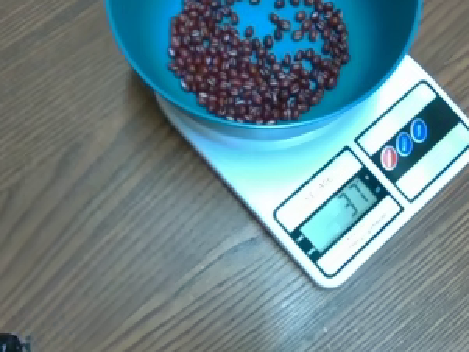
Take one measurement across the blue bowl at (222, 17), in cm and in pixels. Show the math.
Real size ≈ 16.1 cm
Edges: (109, 17), (418, 17)
Apparent size = 418 - 109 = 309 px
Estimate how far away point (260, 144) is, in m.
0.321
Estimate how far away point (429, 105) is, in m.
0.341
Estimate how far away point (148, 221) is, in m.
0.333
